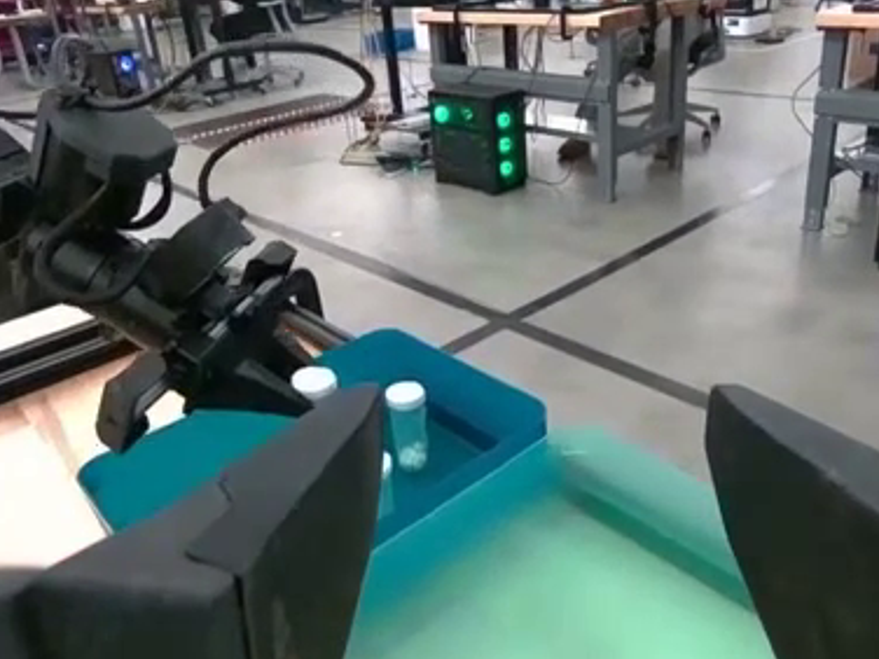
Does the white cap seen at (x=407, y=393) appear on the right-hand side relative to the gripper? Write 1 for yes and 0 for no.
0
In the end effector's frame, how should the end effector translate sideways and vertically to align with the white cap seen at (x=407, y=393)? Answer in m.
left 0.055 m; down 0.194 m
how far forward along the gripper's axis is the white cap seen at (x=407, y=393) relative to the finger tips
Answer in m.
around 0.380 m
